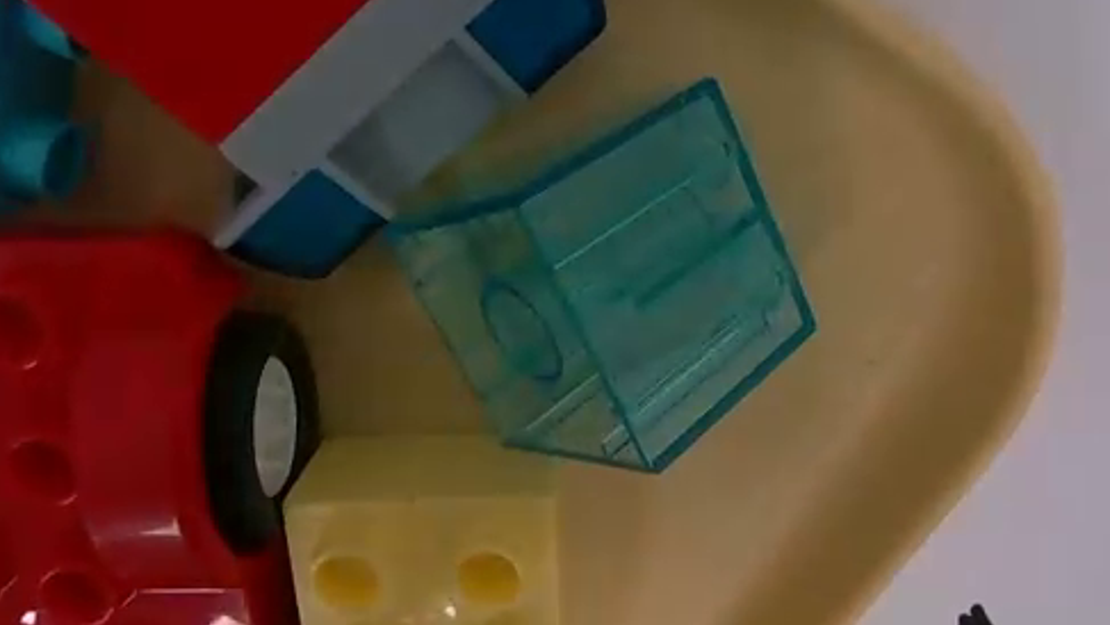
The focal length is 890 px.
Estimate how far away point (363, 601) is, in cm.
10.6
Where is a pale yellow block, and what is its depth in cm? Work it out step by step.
Pixel: (422, 539)
Opposite edges: (298, 599), (558, 588)
Apparent size = √((558 - 298)² + (599 - 588)²) = 260 px
Real size ≈ 3.1 cm
Distance = focal length × real size / apparent size = 890 × 3.1 / 260 = 10.6 cm
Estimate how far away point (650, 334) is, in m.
0.092
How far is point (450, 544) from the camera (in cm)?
10.5
